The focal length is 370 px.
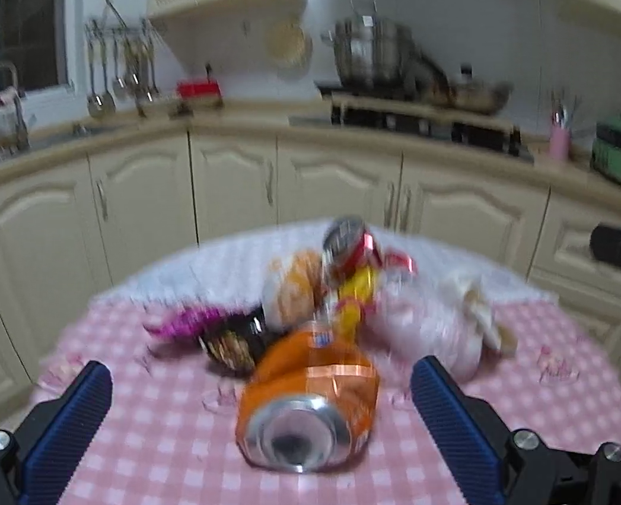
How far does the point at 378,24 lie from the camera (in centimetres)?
101.9

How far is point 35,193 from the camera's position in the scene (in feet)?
2.674

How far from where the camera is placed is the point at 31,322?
878mm

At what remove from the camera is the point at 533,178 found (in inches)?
30.21

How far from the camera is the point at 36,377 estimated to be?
0.923 meters

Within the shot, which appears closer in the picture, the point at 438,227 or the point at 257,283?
the point at 257,283

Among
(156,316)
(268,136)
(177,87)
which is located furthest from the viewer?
(177,87)

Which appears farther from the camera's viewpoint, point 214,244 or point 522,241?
point 522,241

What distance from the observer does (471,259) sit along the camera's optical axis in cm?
48.5

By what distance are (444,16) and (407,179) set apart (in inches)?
31.64

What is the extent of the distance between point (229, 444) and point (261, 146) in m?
1.042

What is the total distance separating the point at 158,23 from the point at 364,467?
2.068 metres

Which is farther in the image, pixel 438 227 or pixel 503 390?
pixel 438 227

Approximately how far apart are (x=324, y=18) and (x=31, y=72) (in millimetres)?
1348

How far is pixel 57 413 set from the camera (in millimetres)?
70

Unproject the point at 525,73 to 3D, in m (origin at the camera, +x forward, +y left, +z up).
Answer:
(1.086, -0.835, 0.665)

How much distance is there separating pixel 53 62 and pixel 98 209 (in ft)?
3.011

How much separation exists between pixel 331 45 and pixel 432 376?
1.280m

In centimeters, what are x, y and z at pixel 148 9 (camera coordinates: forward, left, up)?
(145.1, 78.7, 127.5)

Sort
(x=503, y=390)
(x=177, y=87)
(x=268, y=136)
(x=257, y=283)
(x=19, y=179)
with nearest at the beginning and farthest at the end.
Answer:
(x=503, y=390) < (x=257, y=283) < (x=19, y=179) < (x=268, y=136) < (x=177, y=87)

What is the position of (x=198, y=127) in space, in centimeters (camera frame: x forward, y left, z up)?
(124.5, 40.2, 46.2)

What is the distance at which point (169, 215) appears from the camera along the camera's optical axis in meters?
1.308

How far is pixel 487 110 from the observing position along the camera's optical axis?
95.3 cm
